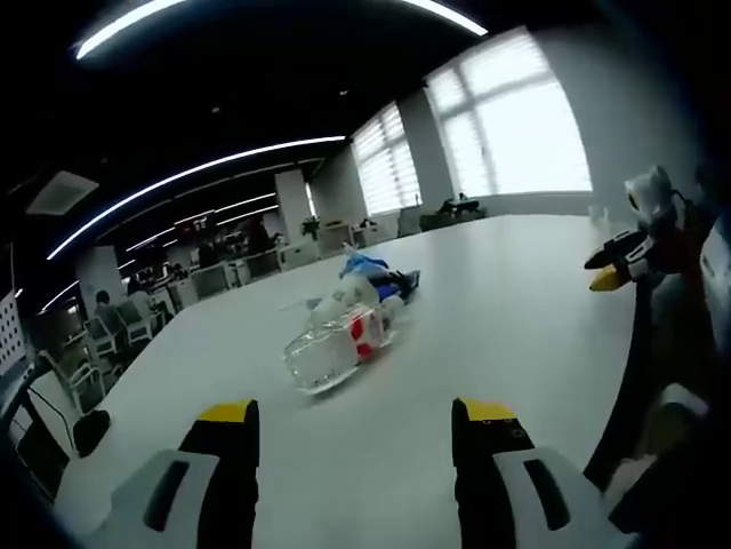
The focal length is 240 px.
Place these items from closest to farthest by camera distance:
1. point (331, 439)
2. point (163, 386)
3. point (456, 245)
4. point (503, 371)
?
point (331, 439), point (503, 371), point (163, 386), point (456, 245)

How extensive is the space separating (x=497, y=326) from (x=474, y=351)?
6.4cm

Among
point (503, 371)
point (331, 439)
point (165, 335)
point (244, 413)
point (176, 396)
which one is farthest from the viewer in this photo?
point (165, 335)

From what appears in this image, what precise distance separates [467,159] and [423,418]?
3043mm

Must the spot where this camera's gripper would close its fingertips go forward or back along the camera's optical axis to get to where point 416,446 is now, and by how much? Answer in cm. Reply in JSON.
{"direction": "forward", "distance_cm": 2.5}

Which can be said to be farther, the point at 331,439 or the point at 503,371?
the point at 503,371

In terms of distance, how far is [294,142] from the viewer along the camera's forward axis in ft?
12.767

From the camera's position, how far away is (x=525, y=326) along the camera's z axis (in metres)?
0.251

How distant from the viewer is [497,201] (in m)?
2.203

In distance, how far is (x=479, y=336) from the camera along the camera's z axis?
26.6 cm

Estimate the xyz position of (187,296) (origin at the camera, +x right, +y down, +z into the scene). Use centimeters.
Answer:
(-266.3, 11.1, 304.4)

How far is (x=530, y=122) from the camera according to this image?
1419mm

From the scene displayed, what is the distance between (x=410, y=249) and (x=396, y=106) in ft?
11.800

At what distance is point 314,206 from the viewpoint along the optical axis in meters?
5.968

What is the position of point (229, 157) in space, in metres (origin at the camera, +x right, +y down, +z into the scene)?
(-2.310, -2.324, 3.325)

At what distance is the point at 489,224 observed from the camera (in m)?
1.218

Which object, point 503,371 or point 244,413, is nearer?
point 244,413

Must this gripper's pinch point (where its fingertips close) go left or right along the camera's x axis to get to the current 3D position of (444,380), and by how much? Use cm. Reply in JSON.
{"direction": "right", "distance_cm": 8.5}

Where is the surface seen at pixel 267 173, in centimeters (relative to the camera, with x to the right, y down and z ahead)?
(-229.0, -287.5, 517.9)

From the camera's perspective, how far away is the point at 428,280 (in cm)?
50.9

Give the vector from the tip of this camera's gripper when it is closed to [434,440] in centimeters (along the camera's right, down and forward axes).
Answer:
(5.8, 6.3, 2.6)

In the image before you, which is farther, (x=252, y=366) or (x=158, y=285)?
(x=158, y=285)

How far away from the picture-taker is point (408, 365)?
252mm

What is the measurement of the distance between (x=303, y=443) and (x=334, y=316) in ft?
0.574

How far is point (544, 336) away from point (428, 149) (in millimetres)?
3437

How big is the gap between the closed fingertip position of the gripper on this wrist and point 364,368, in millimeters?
148

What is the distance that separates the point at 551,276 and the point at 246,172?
230.44 inches
